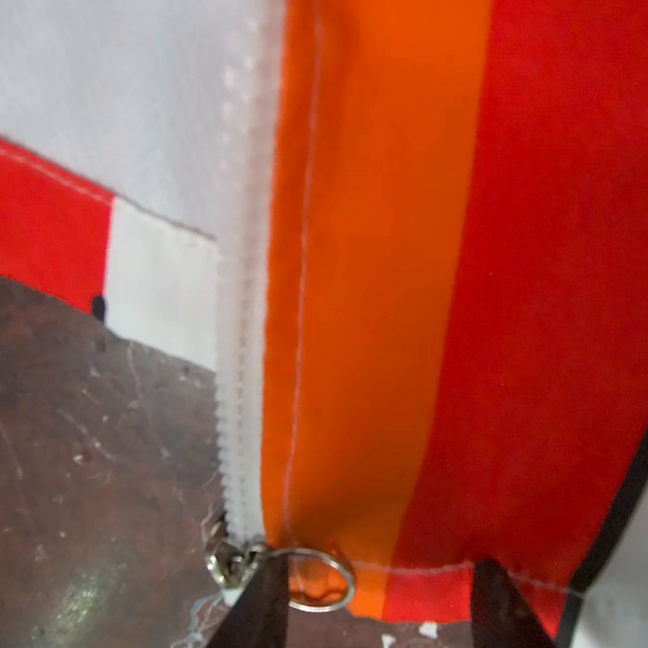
### Up or down from the gripper's aim in the wrist cam: how far to the white zipper teeth located at 250,108? Reply in plain English.
84 millimetres up relative to the gripper axis.

### My fingers vs the white zipper teeth located at 250,108: how far apart, left to right? Reply in plain English.
My estimate is 17 millimetres left.

### How much more must the gripper move forward for its fingers to be level with the white zipper teeth located at 250,108? Reply in plain English.
Something like 10 millimetres.

